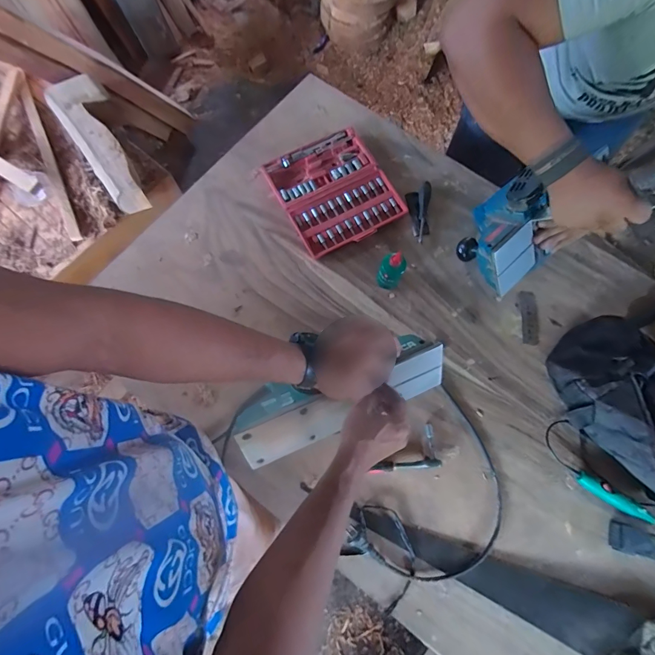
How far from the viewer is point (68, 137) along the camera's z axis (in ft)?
3.979

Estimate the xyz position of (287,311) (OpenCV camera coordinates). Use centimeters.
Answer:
(-8.1, -3.3, 73.0)

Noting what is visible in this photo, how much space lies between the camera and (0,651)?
0.539 feet

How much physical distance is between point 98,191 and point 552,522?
4.745ft

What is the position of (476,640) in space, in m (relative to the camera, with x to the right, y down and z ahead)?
(0.240, 0.504, 0.575)

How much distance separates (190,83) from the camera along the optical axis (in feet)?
6.335

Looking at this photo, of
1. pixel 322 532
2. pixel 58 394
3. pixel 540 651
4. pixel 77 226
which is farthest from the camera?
pixel 77 226

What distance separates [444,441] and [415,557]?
20.0cm

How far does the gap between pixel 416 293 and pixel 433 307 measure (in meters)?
0.045

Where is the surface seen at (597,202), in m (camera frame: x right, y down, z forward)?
(0.375, -0.173, 0.495)

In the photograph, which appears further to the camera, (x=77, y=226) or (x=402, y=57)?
(x=402, y=57)

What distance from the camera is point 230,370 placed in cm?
42.1

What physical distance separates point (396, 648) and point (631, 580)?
3.047 feet

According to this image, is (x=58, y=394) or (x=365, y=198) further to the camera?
(x=365, y=198)

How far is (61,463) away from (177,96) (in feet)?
7.436

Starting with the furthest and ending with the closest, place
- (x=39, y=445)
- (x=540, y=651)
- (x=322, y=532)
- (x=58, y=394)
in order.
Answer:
(x=540, y=651), (x=322, y=532), (x=58, y=394), (x=39, y=445)

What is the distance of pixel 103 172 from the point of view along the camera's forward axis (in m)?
1.066

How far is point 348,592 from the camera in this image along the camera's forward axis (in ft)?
4.077

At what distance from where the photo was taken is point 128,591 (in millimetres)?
268

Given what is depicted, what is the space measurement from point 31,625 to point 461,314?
0.717m

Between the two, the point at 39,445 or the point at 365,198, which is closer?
the point at 39,445

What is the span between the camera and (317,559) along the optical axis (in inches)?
15.80

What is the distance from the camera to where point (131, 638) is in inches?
10.23
